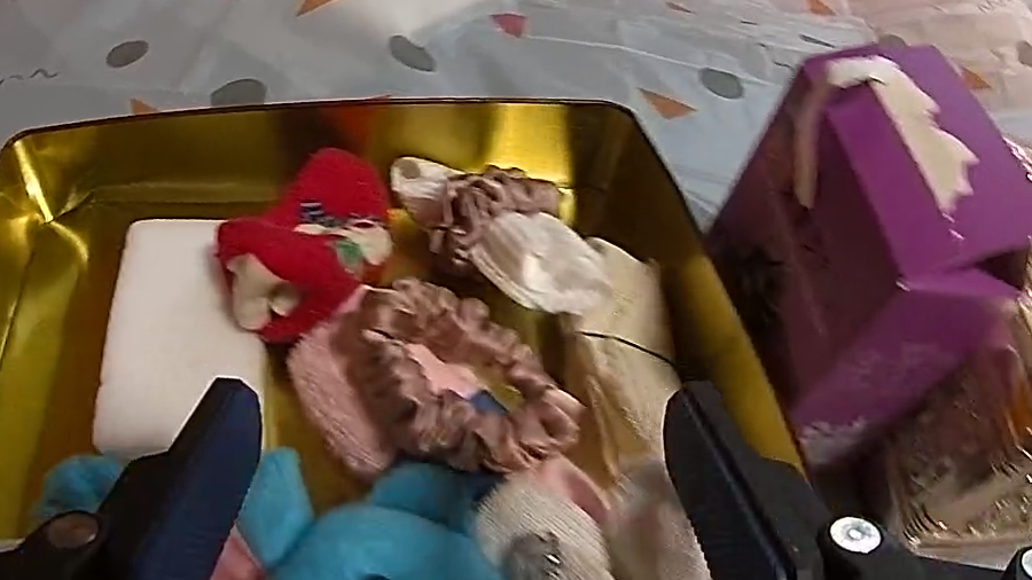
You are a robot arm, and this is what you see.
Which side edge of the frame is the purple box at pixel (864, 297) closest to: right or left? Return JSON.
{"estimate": "right"}

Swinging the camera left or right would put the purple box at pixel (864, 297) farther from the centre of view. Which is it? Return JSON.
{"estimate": "left"}

